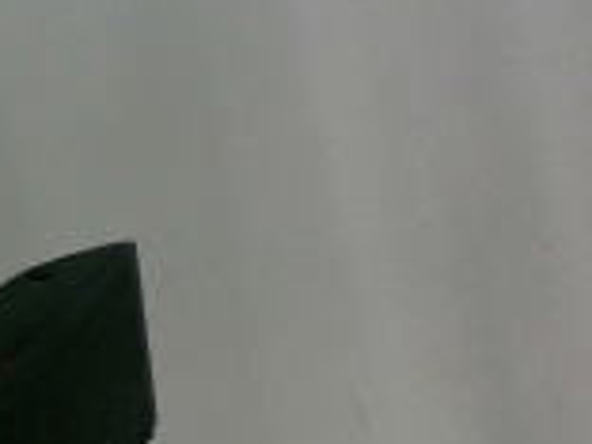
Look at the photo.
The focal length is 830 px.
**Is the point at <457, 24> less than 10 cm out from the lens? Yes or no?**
no

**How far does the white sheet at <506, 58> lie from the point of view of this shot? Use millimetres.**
217

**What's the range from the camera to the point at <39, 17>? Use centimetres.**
24.4

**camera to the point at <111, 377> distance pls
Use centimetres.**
9.2

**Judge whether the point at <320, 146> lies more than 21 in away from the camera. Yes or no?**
no

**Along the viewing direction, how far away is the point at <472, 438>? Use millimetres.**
214

